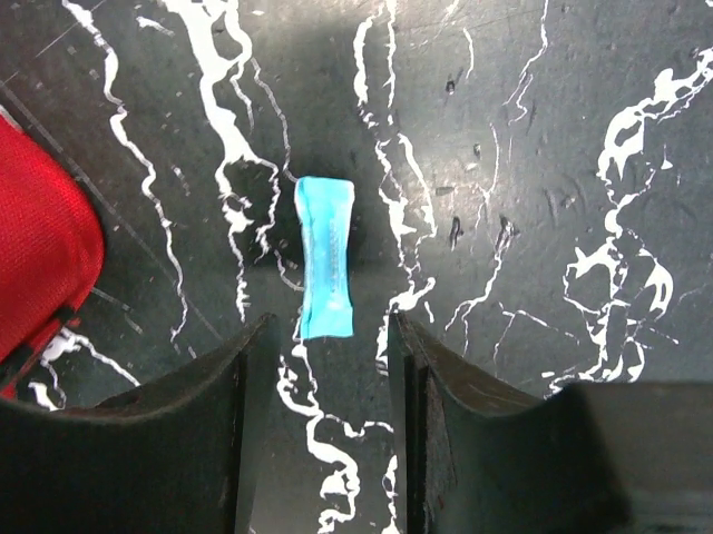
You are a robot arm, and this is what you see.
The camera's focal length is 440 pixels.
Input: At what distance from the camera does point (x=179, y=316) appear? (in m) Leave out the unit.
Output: 0.198
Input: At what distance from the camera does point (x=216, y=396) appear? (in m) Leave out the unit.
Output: 0.080
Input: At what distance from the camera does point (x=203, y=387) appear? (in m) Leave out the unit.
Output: 0.081
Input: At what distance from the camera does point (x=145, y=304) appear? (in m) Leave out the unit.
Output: 0.194
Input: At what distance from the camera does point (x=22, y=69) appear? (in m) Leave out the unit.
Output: 0.150
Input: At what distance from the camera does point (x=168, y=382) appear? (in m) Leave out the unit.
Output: 0.085
